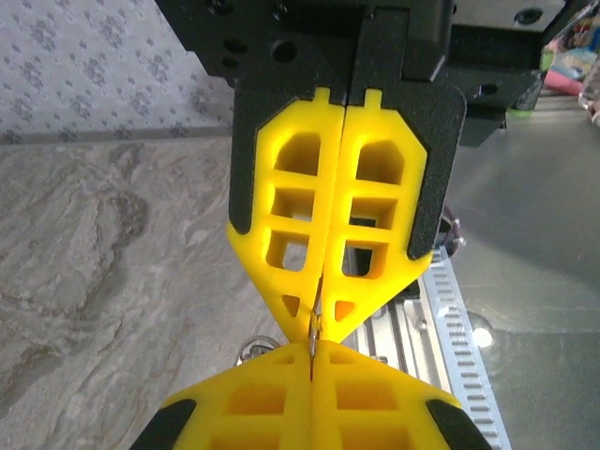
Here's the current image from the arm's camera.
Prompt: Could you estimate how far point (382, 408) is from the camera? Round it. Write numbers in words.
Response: seven centimetres

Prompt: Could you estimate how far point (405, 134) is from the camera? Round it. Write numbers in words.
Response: eight centimetres

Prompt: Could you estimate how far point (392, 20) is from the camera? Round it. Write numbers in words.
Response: eight centimetres

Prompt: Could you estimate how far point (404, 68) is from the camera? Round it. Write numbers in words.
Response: eight centimetres

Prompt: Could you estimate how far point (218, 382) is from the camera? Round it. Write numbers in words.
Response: seven centimetres

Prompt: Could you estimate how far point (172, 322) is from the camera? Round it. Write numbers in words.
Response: forty-two centimetres

